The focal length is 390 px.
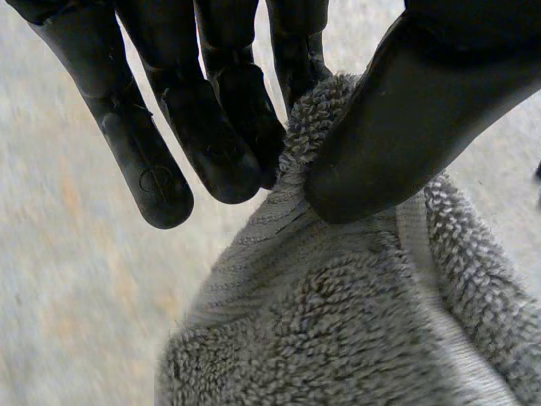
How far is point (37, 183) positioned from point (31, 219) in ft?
0.181

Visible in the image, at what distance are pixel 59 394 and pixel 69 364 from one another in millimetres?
40

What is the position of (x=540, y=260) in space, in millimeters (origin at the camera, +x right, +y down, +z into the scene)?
(498, 106, 698)

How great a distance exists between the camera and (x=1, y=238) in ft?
1.875

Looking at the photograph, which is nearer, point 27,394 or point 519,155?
point 27,394

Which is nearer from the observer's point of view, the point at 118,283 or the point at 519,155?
the point at 118,283

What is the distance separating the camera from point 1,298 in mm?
553

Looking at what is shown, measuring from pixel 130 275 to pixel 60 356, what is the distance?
0.143 metres

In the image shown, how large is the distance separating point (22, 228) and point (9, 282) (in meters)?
0.078

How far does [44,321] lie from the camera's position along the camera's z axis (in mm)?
554

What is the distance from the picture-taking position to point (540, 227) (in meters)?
0.714

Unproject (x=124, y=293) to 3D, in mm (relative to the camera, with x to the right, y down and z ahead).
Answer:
(-215, 134, 580)

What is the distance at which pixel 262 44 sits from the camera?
28.15 inches

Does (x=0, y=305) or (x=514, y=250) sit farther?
(x=514, y=250)

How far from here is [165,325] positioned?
1.896 ft

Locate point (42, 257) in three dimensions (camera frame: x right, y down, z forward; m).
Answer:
(-0.331, 0.080, 0.574)

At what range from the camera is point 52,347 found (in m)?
0.548

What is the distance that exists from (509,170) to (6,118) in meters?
0.868

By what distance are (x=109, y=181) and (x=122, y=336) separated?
0.234m

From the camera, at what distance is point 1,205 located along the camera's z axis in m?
0.582

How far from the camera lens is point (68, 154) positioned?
61.3cm
